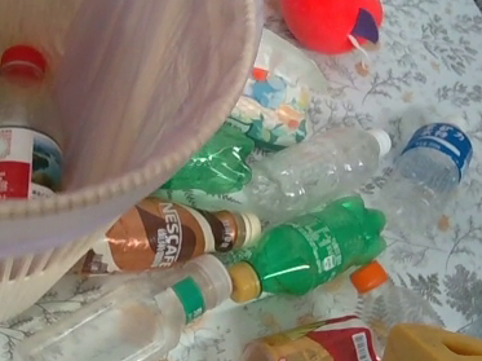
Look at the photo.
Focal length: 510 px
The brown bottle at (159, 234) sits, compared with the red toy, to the left in the photo.
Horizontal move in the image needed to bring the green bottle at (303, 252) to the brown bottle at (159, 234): left.
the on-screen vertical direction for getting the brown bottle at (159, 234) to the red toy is up
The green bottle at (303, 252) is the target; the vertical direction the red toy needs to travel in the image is down.
